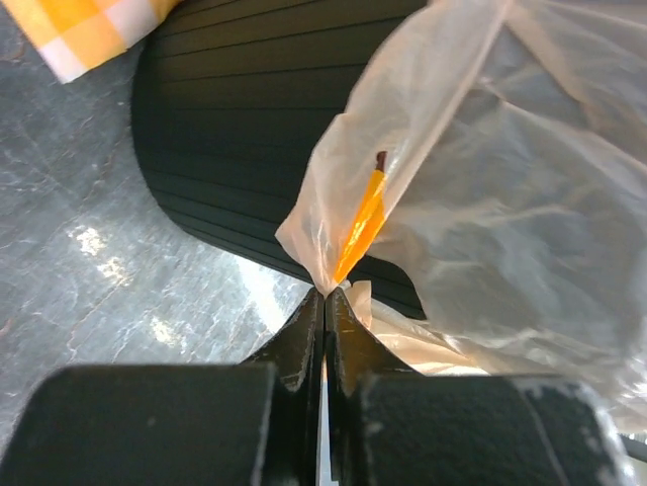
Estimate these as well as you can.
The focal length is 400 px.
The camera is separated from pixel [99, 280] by 0.237 meters.
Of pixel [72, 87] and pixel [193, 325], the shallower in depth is pixel [72, 87].
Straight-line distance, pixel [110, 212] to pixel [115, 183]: 0.017 meters.
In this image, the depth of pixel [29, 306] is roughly 0.208 meters.
